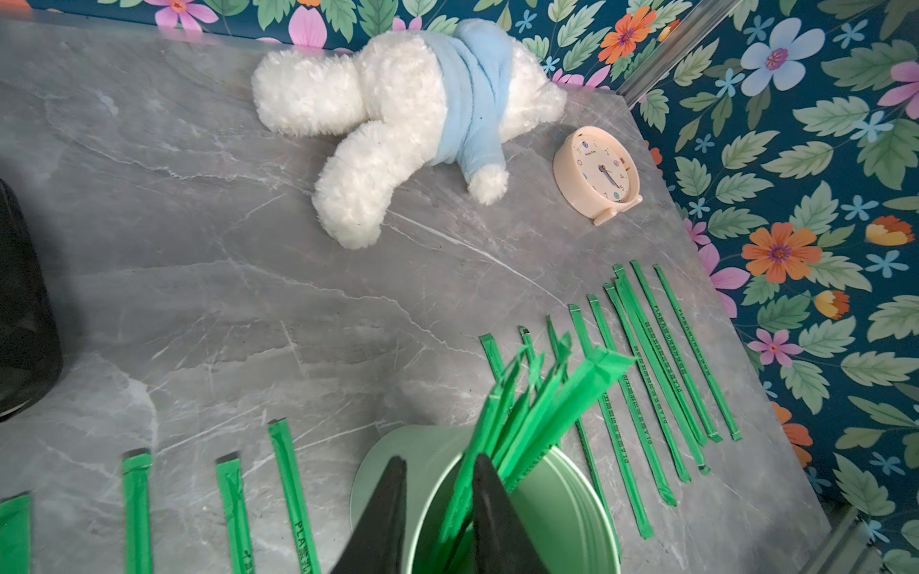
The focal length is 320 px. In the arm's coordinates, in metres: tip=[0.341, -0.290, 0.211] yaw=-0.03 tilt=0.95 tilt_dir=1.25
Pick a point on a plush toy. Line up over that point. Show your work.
Plush toy: at (397, 99)
Where the gripper would land: (355, 453)
Error right in the image ≈ -0.006 m (measured parallel to the ground, though from here the point appears right of the landing spot)
Error up in the image ≈ 0.258 m
Image right, in the arm's axes = (cos(yaw), sin(yaw)) = (cos(-0.03), sin(-0.03)) = (1.000, -0.030)
Image up, in the arm's axes = (-sin(yaw), cos(yaw)) = (0.030, 1.000)
Move = error right × image right + error up × image up = -0.006 × (1.000, -0.030) + 0.258 × (0.030, 1.000) = (0.002, 0.258) m
New position = tip + move = (0.341, -0.290) + (0.002, 0.258) = (0.343, -0.032) m
Distance to move = √(0.002² + 0.258²) = 0.258 m
Lined up before the move (within 0.02 m)? 0.258 ≥ 0.02, so no
